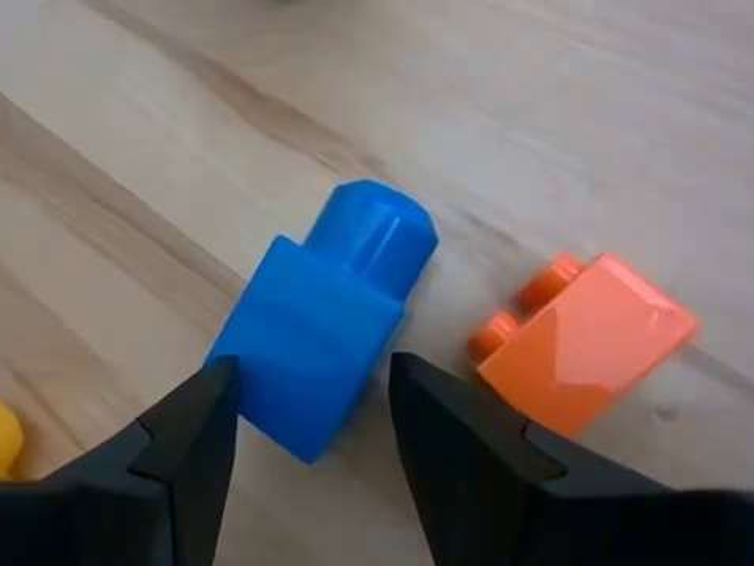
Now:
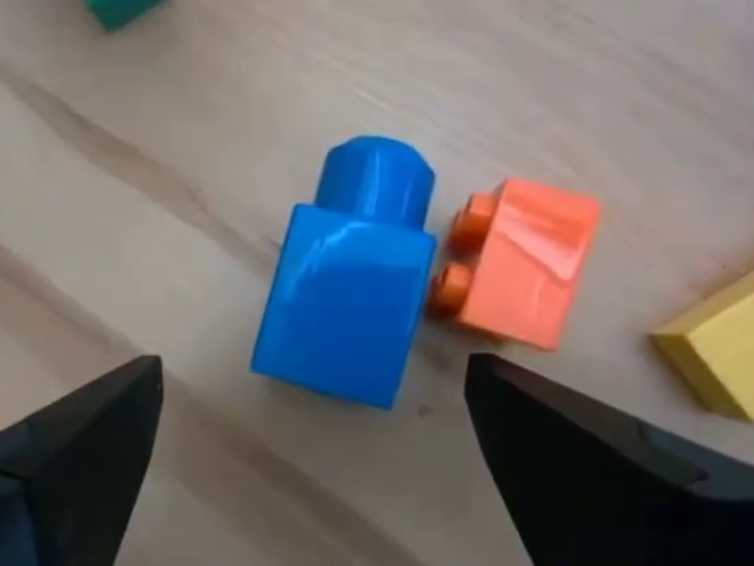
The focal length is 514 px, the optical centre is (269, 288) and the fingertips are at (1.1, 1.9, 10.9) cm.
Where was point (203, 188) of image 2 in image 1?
[378, 153]
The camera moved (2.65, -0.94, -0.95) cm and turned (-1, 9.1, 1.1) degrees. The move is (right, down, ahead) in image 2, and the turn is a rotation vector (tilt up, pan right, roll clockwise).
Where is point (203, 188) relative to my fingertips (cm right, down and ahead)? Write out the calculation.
Same point in image 1: (378, 153)
Lens distortion: small
With the camera's turn undone = (378, 153) rotated by (1, -9.1, -1.1) degrees = (292, 145)
Disparity in x = 292 − 203 = 89 px
Pixels from centre = 292 − 269 = 23 px
Depth = (focal length × move right − pixels from centre × move ahead) ÷ disparity = (514 × 2.65 − 23 × (-0.95)) ÷ 89 = (1362.1 − (-21.85)) ÷ 89 = 1383.95 ÷ 89 = 15.6 cm
Right of the camera = (x − centre x) × depth ÷ focal length = (203 − 269) × 15.6 ÷ 514 = -2.0 cm
Down from the camera = (y − centre y) × depth ÷ focal length = (188 − 288) × 15.6 ÷ 514 = -3.0 cm
Offset = (right, down, depth) − fingertips = (-2.0, -3.0, 15.6) − (1.1, 1.9, 10.9) = (-3.1, -4.9, 4.7) cm
Between the fingers? no
